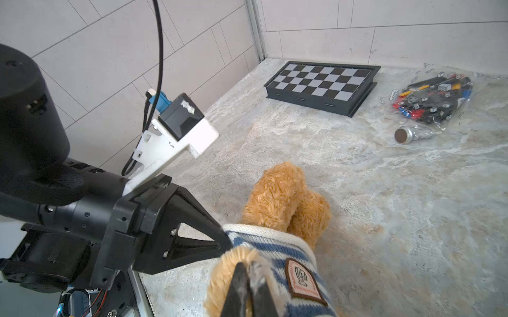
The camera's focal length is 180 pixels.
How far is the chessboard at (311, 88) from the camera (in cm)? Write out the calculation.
Actual size ≈ 26.1 cm
Edges: (264, 86), (370, 91)
Size in the image = sqrt((370 - 264)^2 + (91 - 86)^2) = 106 px
Distance from the camera = focal length * actual size / size in the image = 180 * 26.1 / 106 = 44.3 cm
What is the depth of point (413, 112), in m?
0.330
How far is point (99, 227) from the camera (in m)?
0.143
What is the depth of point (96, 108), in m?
0.495
